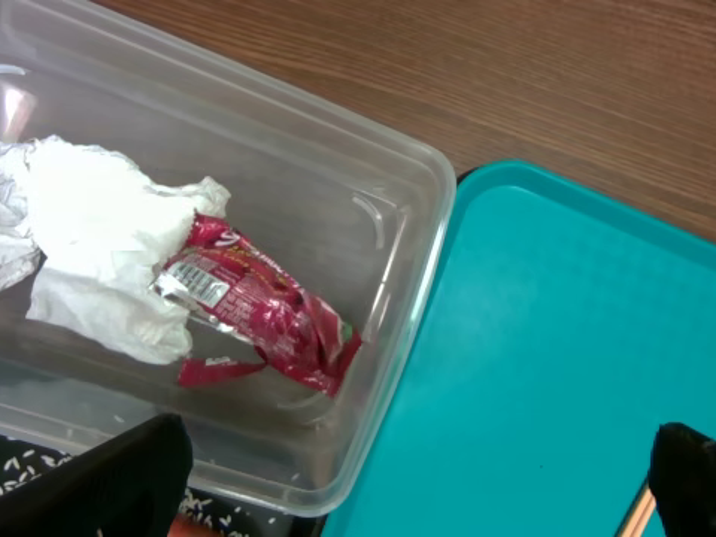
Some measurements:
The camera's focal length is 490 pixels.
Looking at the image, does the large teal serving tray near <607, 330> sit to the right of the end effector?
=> Yep.
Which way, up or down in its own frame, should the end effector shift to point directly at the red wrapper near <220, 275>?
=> down
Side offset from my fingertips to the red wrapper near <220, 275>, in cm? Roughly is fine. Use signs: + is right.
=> -10
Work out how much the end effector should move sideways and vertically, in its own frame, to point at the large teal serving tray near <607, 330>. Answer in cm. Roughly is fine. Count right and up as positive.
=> 14, -13
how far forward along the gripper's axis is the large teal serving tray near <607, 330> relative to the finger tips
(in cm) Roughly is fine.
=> 23
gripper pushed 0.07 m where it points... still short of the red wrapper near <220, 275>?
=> Yep.
